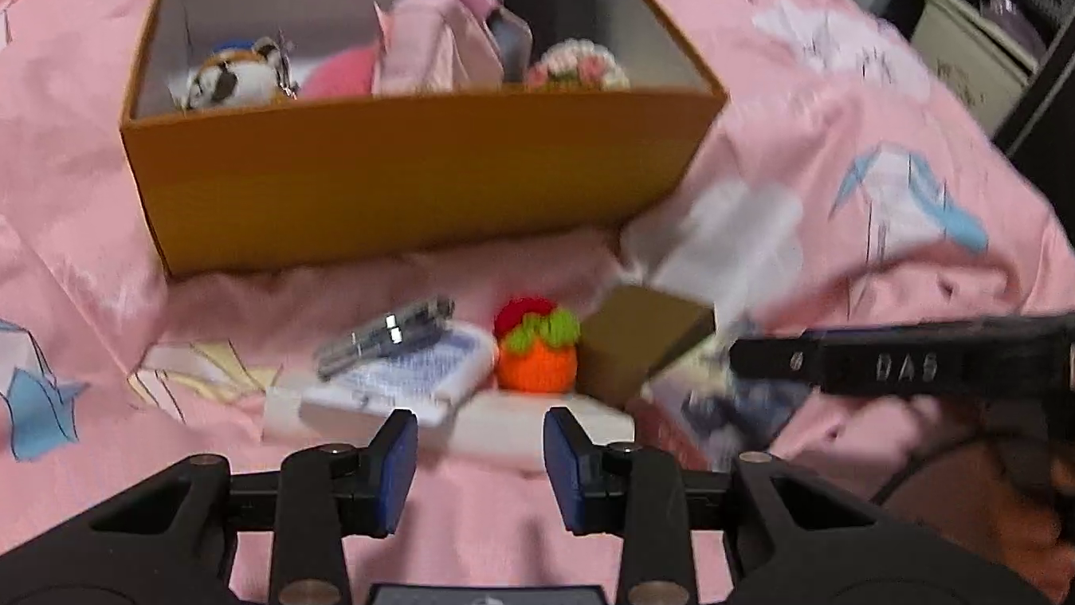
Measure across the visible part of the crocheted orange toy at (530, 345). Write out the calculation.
Actual size ~ 3.8 cm
Endpoints: (500, 345), (574, 345)
Size in pixels = 574 - 500 = 74 px
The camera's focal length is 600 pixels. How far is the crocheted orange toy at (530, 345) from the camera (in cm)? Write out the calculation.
Depth = focal length * actual size / size in pixels = 600 * 3.8 / 74 = 30.8 cm
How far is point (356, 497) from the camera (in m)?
0.095
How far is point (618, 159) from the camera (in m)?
0.317
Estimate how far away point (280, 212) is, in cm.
27.2
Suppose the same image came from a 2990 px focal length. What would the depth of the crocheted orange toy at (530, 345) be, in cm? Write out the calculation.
Depth = focal length * actual size / size in pixels = 2990 * 3.8 / 74 = 153.5 cm
